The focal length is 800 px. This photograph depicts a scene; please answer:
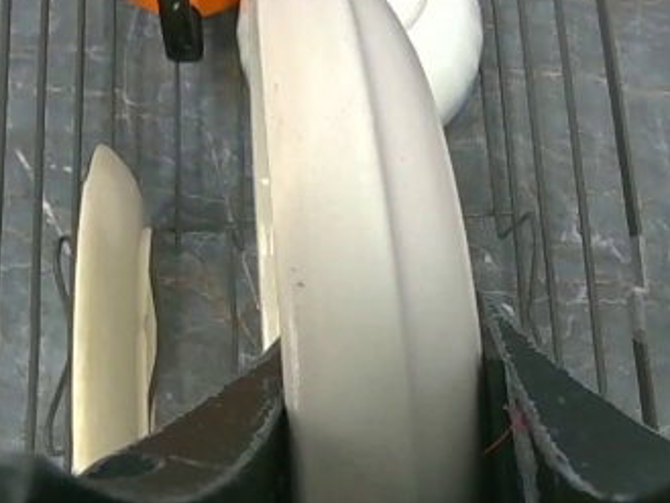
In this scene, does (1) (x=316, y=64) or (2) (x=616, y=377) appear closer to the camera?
(1) (x=316, y=64)

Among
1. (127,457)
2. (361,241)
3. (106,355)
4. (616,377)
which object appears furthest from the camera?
(616,377)

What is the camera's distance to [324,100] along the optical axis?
0.11m

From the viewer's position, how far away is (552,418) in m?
0.09

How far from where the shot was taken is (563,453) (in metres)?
0.08

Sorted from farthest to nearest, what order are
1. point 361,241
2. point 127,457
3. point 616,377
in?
1. point 616,377
2. point 361,241
3. point 127,457

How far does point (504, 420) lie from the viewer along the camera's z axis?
94 mm

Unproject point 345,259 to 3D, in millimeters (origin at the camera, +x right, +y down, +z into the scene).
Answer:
(1, 1, 100)

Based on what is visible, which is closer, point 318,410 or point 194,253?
point 318,410

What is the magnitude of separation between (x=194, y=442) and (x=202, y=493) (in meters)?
0.02

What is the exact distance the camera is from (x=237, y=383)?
100 mm

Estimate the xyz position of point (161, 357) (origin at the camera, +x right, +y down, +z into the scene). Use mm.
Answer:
(-81, 49, 390)

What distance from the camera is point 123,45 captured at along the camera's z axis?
16.37 inches

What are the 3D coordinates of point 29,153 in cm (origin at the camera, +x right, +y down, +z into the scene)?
(-15.0, -4.9, 40.6)

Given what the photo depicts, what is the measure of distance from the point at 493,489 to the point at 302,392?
0.03 meters

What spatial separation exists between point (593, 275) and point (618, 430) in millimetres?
333

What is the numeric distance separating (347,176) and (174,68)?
13.09 inches

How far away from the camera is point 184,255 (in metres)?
0.40

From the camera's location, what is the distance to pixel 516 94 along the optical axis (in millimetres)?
417

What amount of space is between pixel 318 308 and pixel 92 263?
0.552 ft

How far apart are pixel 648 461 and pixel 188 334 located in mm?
335

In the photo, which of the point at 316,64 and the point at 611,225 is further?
the point at 611,225

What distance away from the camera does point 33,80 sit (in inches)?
16.20
